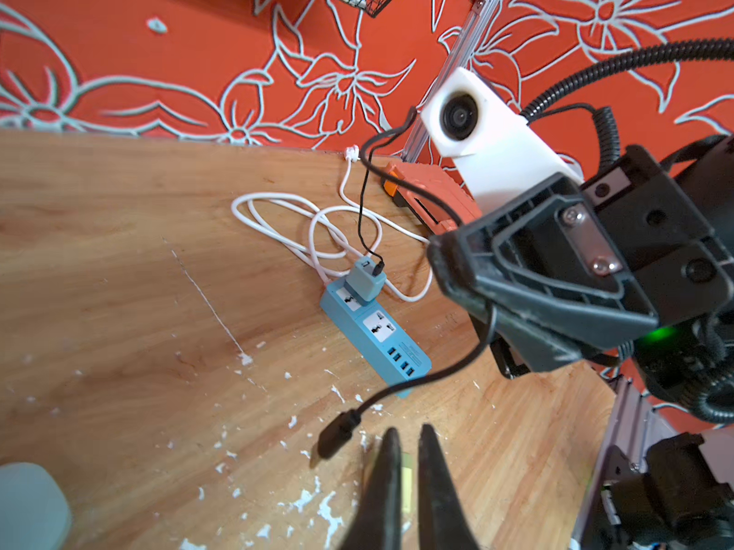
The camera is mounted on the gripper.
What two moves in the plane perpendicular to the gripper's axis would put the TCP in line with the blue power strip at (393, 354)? The gripper should go 1.5 cm left and 16.5 cm down.
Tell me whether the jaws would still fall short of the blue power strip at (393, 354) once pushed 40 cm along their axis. no
